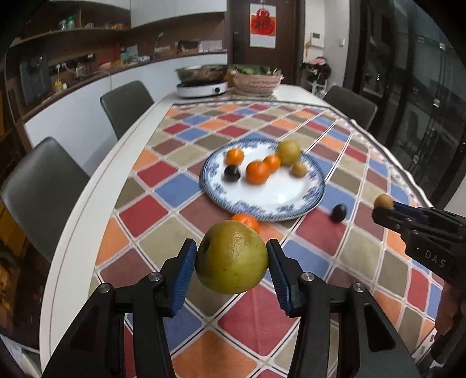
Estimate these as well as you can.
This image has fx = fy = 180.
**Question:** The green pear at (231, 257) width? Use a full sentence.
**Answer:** The green pear at (231, 257) measures 4.2 cm across.

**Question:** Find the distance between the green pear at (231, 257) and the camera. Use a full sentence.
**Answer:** In this image, the depth of the green pear at (231, 257) is roughly 8.7 cm.

